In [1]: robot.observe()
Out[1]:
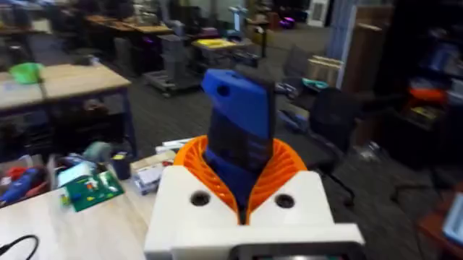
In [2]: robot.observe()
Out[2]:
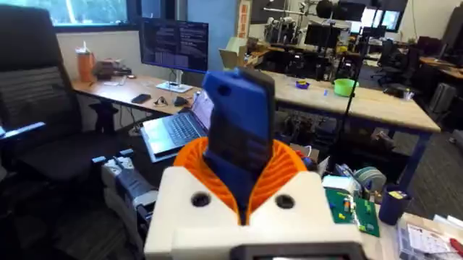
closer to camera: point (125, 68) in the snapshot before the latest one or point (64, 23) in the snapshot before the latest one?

Point (125, 68) in the snapshot before the latest one

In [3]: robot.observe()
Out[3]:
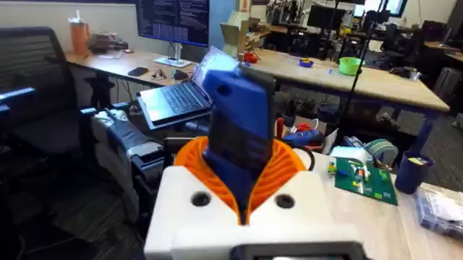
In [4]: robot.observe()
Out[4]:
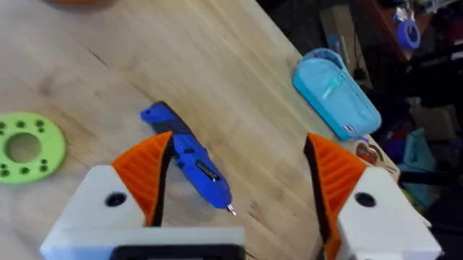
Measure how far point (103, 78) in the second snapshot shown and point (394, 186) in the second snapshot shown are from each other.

2.15 m

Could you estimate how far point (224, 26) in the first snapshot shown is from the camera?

4.88 m

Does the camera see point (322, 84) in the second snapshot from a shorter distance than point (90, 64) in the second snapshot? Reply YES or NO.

NO

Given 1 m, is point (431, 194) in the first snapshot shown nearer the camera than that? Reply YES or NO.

NO

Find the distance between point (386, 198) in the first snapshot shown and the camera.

2.24 m

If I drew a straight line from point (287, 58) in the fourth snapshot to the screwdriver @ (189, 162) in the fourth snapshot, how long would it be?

0.34 m

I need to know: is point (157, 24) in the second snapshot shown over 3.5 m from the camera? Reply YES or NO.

NO

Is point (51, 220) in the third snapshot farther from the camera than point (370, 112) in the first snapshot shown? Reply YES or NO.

NO

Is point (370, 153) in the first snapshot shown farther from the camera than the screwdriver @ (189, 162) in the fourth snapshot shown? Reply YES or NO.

YES

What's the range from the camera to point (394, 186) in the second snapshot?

0.83 m

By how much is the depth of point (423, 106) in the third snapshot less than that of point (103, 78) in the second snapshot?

0.28 m

